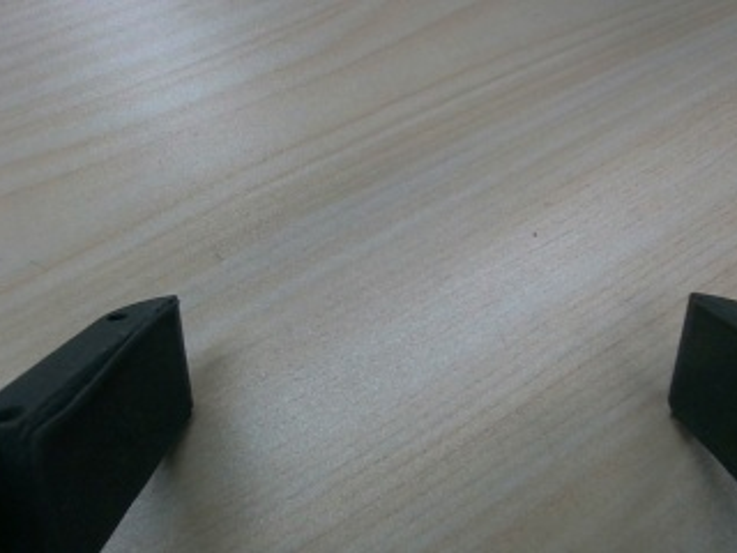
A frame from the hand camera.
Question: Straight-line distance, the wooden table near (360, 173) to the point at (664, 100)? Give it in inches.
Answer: ~4.2 in

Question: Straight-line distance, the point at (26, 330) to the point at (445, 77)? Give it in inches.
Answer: ~5.8 in

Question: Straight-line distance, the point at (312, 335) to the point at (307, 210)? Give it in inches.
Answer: ~1.5 in

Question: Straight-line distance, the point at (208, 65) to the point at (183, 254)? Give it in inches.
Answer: ~3.0 in

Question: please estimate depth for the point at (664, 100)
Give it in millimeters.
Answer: ~162 mm

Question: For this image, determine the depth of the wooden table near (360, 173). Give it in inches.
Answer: ~6.0 in

